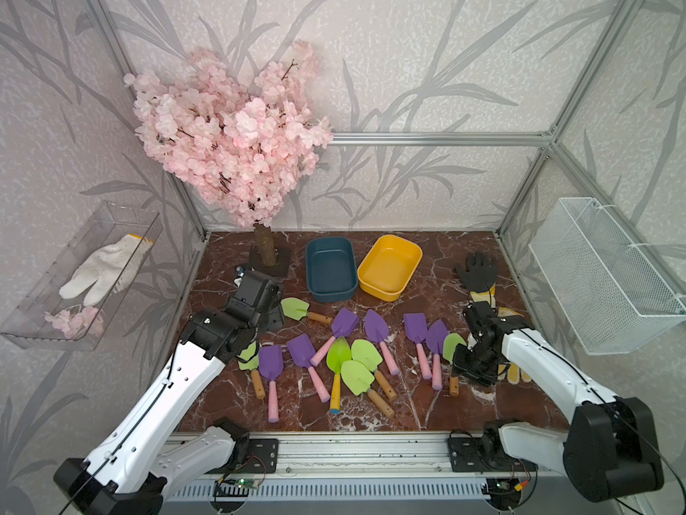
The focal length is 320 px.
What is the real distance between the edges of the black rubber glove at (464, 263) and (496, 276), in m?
0.113
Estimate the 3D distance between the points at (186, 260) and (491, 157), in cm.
113.0
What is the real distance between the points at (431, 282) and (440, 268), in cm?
7.1
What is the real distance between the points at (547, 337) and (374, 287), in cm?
57.2
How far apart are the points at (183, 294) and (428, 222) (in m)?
0.953
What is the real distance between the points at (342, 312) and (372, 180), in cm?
47.0
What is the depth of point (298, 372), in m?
0.883
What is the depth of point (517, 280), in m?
1.119
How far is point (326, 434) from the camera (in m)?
0.796
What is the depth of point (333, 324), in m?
0.965
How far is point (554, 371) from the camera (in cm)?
49.6
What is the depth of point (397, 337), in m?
0.951
